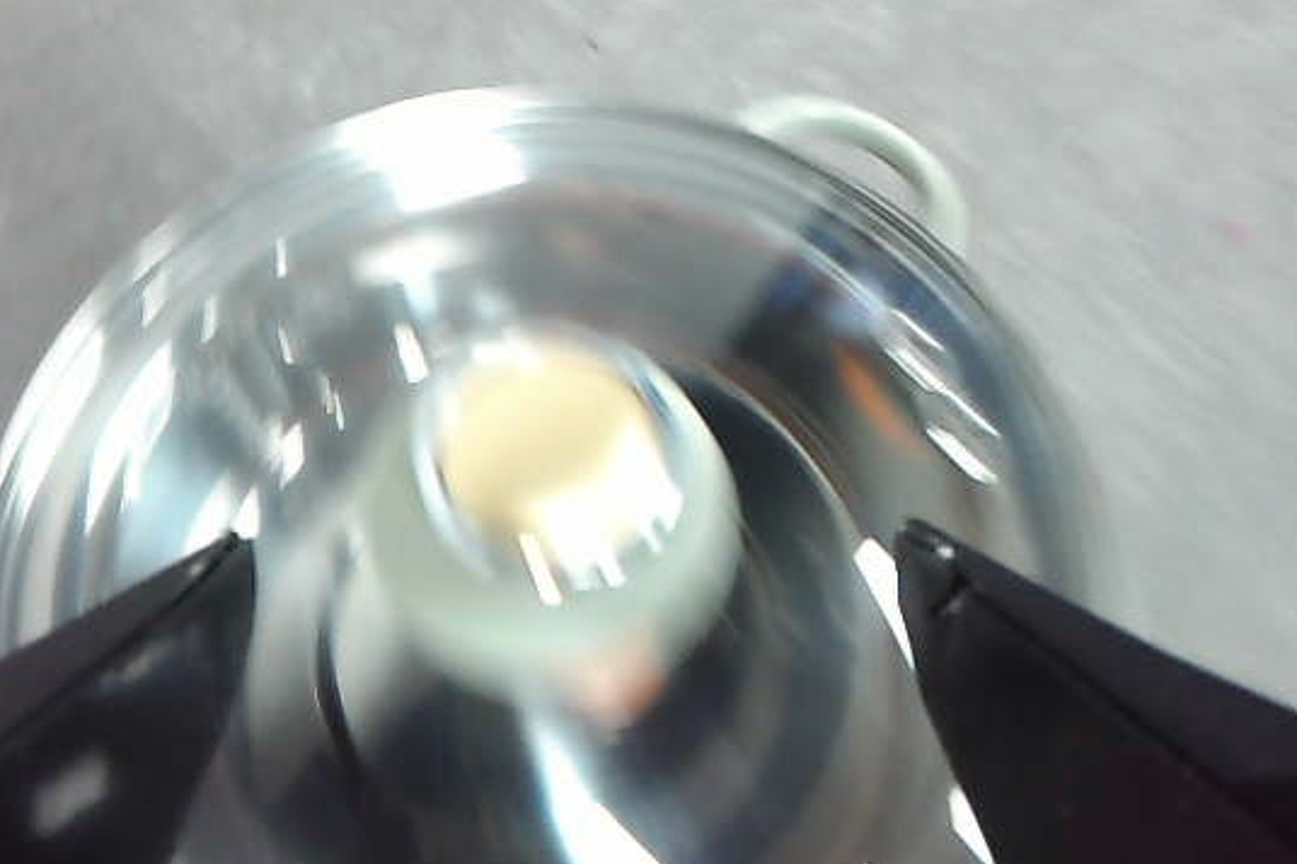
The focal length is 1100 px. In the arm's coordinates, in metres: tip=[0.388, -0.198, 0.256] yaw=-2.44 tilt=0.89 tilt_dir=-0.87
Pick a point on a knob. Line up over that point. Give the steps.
Knob: pixel (562, 490)
Where the gripper would land: (578, 700)
Gap right in the image ≈ -0.002 m
Gap up in the image ≈ 0.027 m
Image right, in the arm's axes = (cos(yaw), sin(yaw)) = (cos(-2.44), sin(-2.44)) = (-0.764, -0.645)
Image up, in the arm's axes = (-sin(yaw), cos(yaw)) = (0.645, -0.764)
Move = gap right × image right + gap up × image up = -0.002 × (-0.764, -0.645) + 0.027 × (0.645, -0.764) = (0.019, -0.019) m
Goal = tip + move = (0.388, -0.198) + (0.019, -0.019) = (0.407, -0.217) m
Distance to move = √(0.019² + (-0.019)²) = 0.027 m
Lined up to begin with (within 0.02 m)? 0.027 ≥ 0.02, so no
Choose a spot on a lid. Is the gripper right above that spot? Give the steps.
Lid: pixel (511, 507)
Where the gripper would land: (578, 700)
Gap right in the image ≈ -0.011 m
Gap up in the image ≈ 0.025 m
Image right, in the arm's axes = (cos(yaw), sin(yaw)) = (cos(-2.44), sin(-2.44)) = (-0.764, -0.645)
Image up, in the arm's axes = (-sin(yaw), cos(yaw)) = (0.645, -0.764)
Move = gap right × image right + gap up × image up = -0.011 × (-0.764, -0.645) + 0.025 × (0.645, -0.764) = (0.025, -0.012) m
Goal = tip + move = (0.388, -0.198) + (0.025, -0.012) = (0.413, -0.210) m
Distance to move = √(0.025² + (-0.012)²) = 0.028 m
Lined up (within 0.02 m)? 0.028 ≥ 0.02, so no
